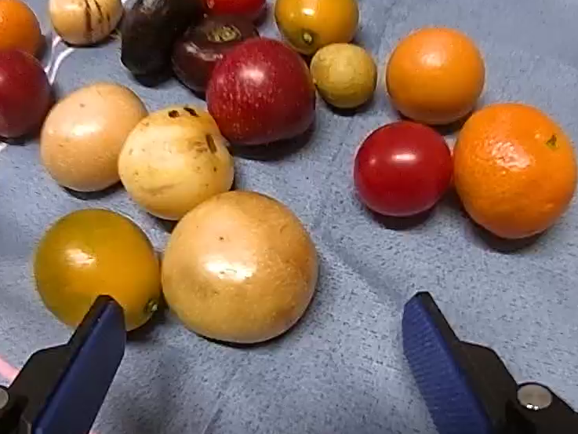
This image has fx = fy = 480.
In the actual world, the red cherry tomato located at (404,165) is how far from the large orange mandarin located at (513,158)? The distance is about 3.4 cm.
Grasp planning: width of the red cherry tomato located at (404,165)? Somewhere near 3.2 cm.
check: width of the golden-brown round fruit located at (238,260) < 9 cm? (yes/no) Yes
